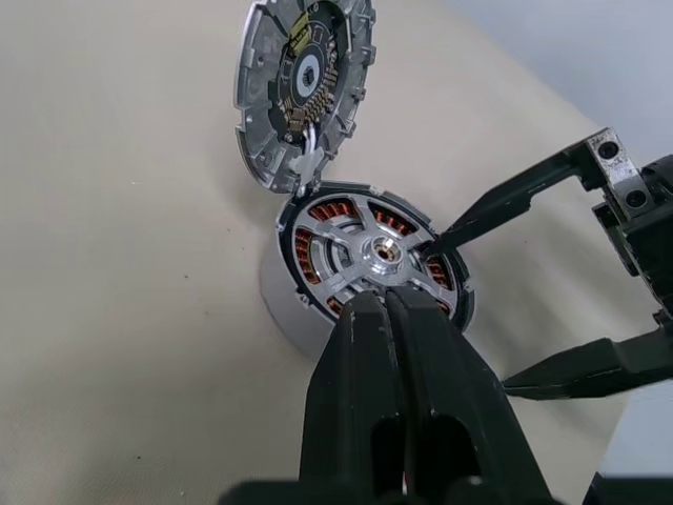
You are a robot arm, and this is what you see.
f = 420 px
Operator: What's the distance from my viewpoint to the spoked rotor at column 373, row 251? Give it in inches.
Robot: Its depth is about 7 in.
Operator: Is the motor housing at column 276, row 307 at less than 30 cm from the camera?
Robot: Yes.
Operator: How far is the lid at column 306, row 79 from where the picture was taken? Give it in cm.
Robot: 16 cm.
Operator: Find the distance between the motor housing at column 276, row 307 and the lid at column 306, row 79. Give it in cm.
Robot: ~9 cm
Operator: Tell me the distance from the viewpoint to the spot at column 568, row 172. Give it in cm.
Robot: Depth: 18 cm.
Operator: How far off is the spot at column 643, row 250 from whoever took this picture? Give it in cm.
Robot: The camera is 15 cm from the spot at column 643, row 250.
